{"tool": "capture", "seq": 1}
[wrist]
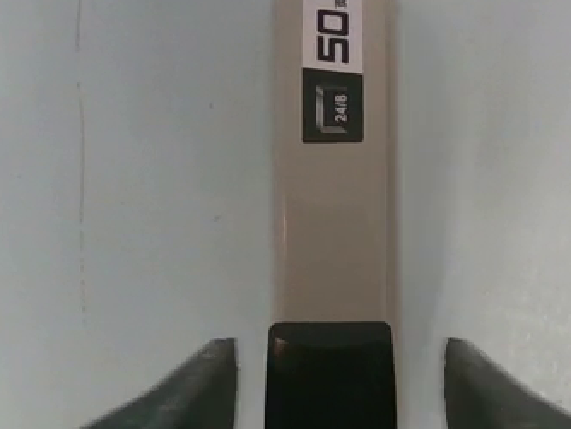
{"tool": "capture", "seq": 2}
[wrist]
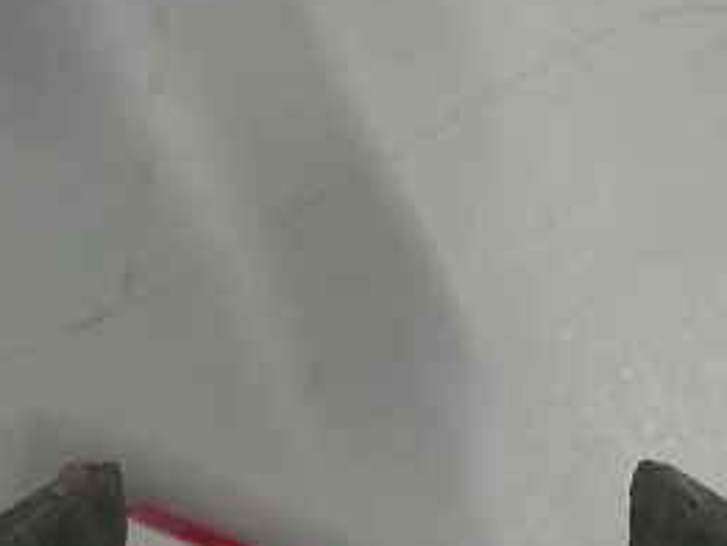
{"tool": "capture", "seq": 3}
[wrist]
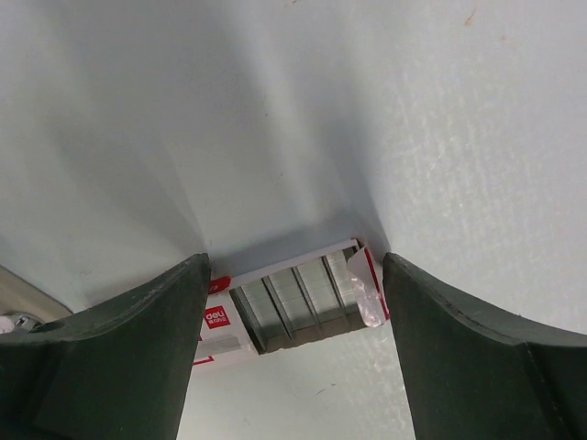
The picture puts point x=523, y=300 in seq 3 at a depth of 157 mm.
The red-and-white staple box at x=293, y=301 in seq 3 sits 159 mm from the camera.
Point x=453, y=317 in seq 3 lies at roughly 83 mm from the camera.
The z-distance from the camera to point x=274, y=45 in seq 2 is 195 mm.
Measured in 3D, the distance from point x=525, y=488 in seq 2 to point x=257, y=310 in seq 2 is 61 mm.
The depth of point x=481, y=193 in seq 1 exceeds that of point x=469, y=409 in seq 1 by 72 mm.
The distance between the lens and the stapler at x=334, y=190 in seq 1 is 142 mm.
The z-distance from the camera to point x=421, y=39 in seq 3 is 117 mm.
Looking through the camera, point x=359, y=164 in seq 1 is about 143 mm away.
